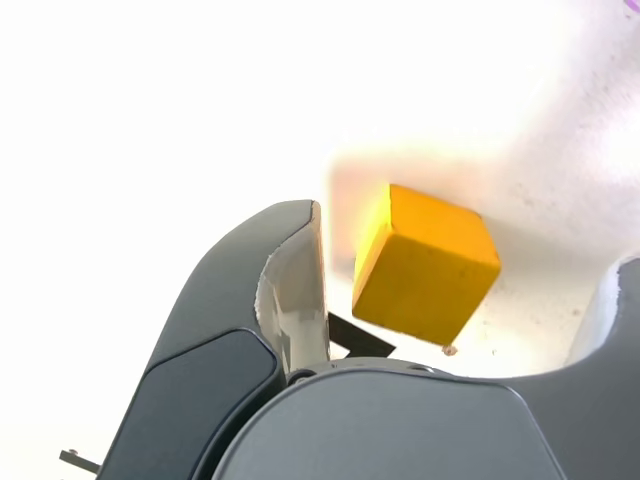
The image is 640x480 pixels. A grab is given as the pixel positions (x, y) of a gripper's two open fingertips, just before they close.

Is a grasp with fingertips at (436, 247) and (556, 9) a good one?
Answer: No

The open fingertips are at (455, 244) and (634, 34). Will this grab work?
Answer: No

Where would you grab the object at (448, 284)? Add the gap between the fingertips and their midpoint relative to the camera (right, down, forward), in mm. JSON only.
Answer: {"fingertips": [[324, 224], [492, 293]], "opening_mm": 76, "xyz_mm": [38, 8, 161]}

